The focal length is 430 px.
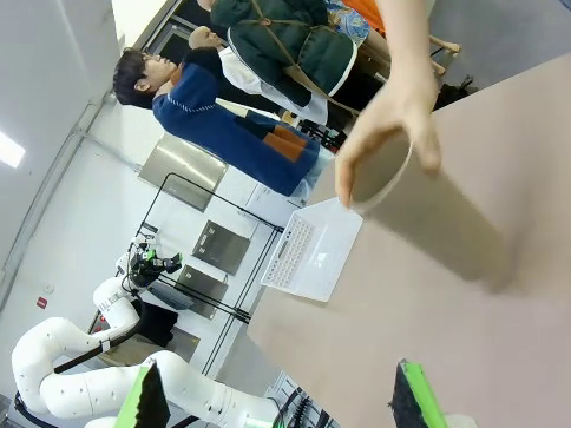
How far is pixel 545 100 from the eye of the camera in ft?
1.66

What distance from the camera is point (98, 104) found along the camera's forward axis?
160.77 inches

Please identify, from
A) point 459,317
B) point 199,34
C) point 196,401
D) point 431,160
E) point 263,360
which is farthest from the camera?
point 263,360

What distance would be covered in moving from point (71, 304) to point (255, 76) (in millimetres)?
3013

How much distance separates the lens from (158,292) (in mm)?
4062

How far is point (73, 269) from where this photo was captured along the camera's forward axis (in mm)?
3935

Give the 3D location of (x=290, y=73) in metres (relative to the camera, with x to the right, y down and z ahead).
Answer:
(0.031, -0.754, 2.223)

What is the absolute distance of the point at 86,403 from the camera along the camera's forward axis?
88.7 cm

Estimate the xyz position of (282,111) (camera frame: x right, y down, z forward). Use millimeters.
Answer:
(-24, -916, 3759)

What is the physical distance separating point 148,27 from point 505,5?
138.44 inches

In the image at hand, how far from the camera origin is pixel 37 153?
10.393 feet

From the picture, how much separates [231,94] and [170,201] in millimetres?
1358

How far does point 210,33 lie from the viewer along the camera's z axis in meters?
2.56

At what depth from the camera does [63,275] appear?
3.89 meters

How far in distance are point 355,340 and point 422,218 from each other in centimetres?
33.4

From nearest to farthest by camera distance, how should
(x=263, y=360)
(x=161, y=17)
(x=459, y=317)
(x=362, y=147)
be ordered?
1. (x=362, y=147)
2. (x=459, y=317)
3. (x=263, y=360)
4. (x=161, y=17)

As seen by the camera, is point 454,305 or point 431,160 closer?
point 431,160

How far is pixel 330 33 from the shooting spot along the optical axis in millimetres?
2133

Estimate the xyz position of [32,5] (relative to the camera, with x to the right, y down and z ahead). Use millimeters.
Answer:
(-1412, -1219, 1935)

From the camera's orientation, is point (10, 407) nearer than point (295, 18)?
No

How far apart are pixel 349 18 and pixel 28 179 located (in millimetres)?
2871

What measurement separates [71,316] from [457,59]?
13.686ft

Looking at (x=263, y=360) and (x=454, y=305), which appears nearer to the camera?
(x=454, y=305)
